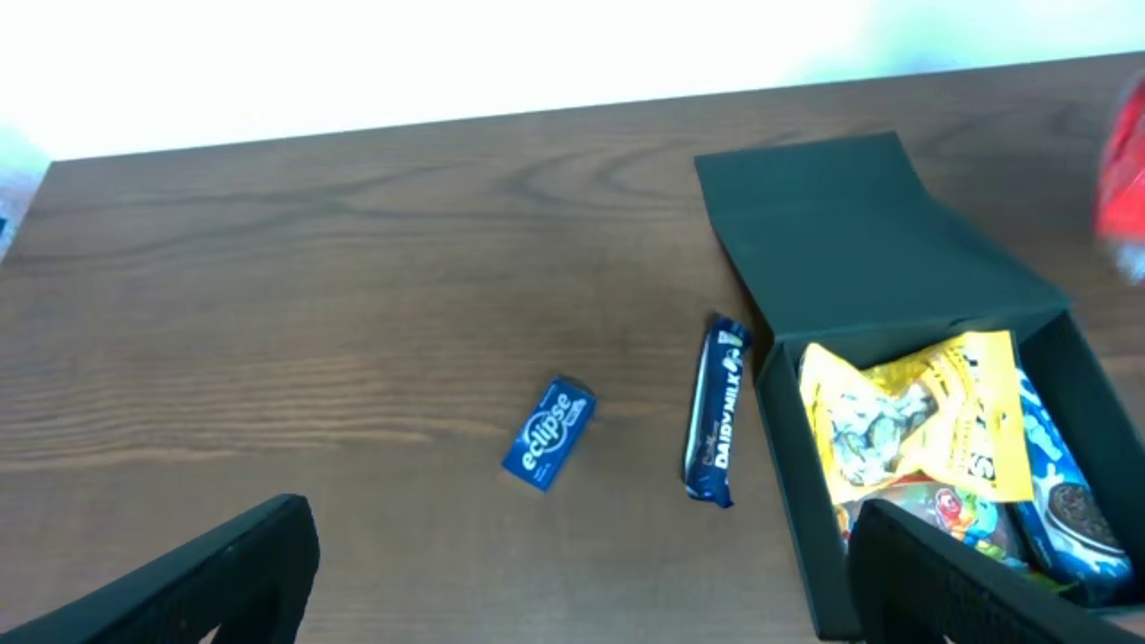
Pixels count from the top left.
**Which way would a fan aimed from the blue Oreo packet seen at (550, 432) at the lid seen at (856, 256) push the air, left or right as seen by the camera?**
Right

**If the box drawn around the lid is expanded until it covers the blue Oreo packet seen at (550, 432) too, which vertical edge of the box stays where it was, the left or right one?**
Right

